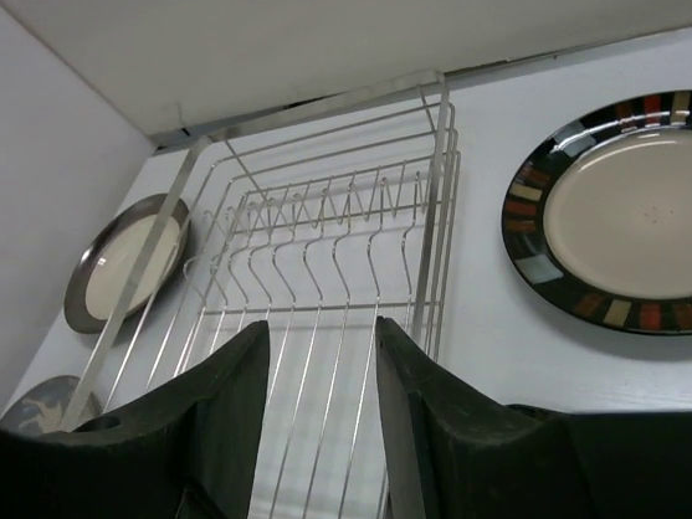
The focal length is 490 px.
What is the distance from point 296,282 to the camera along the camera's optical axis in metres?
0.527

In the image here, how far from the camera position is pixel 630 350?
341 mm

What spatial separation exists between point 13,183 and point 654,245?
801 millimetres

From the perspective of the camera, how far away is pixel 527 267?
1.264 ft

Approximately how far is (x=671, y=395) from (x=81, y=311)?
660mm

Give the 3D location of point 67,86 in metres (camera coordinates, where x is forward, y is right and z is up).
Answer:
(0.782, -0.448, 0.279)

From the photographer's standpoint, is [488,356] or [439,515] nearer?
[439,515]

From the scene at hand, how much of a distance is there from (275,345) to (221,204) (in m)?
0.219

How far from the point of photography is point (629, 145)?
41.7 cm

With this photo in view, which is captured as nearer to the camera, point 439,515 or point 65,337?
point 439,515

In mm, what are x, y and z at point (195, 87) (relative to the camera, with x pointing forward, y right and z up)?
(755, -232, 265)

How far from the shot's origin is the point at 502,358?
1.245 ft

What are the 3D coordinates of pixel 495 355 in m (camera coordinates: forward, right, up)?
(0.383, 0.116, -0.075)

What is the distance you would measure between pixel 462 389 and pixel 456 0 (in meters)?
0.553

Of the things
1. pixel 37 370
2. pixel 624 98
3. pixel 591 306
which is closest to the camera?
pixel 591 306

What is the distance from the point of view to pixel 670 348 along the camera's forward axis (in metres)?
0.330

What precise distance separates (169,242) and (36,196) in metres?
0.245

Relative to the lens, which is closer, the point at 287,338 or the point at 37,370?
the point at 287,338

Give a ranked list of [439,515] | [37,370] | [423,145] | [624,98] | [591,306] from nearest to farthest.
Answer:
1. [439,515]
2. [591,306]
3. [624,98]
4. [423,145]
5. [37,370]

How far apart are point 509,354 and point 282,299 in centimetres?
24.3

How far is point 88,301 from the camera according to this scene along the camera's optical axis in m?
0.667

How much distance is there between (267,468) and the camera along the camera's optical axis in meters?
0.420

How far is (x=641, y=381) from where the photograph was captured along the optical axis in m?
0.327
